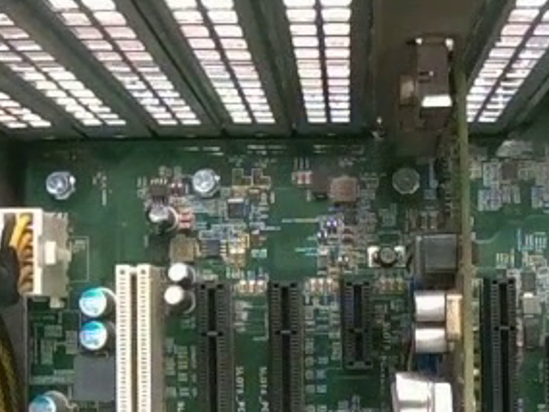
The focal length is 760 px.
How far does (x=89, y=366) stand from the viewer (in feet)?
0.723

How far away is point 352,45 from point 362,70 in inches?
0.61

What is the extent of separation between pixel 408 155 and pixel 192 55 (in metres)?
0.081

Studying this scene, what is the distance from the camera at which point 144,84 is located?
0.186m

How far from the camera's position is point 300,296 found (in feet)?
0.728

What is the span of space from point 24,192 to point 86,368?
0.181 ft

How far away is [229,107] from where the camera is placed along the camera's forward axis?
20.3 cm

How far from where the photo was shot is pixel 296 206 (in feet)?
0.744

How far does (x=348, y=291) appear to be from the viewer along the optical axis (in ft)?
0.720

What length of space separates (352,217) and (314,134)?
26 millimetres

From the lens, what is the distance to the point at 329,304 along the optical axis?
22.1 centimetres

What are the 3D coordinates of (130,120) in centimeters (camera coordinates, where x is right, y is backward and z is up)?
(-3.8, -21.6, 2.2)

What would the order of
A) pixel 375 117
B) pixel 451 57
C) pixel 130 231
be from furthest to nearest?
1. pixel 130 231
2. pixel 375 117
3. pixel 451 57

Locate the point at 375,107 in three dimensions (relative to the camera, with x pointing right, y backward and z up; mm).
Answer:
(26, -195, 25)

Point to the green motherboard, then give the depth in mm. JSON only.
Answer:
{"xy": [258, 273], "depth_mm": 225}

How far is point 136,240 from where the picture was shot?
23.0cm

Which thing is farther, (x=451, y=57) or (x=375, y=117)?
(x=375, y=117)
